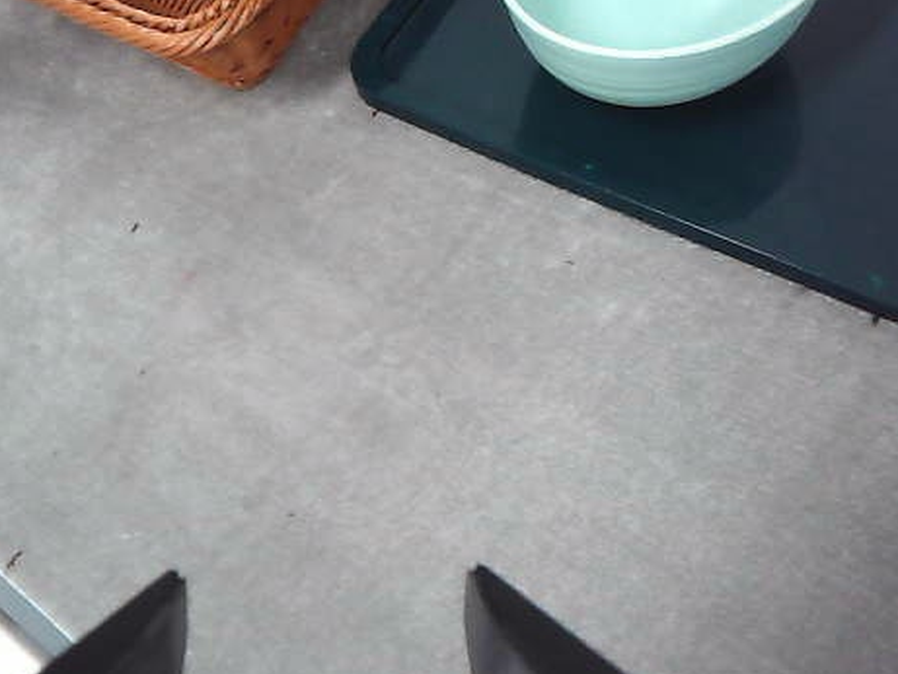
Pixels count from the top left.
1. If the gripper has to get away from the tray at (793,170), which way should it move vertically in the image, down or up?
Down
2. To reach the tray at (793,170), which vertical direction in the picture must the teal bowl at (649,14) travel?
Down
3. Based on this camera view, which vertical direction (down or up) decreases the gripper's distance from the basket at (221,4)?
Up
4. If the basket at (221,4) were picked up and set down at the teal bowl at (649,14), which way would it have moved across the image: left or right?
Right
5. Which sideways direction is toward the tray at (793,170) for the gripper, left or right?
Right
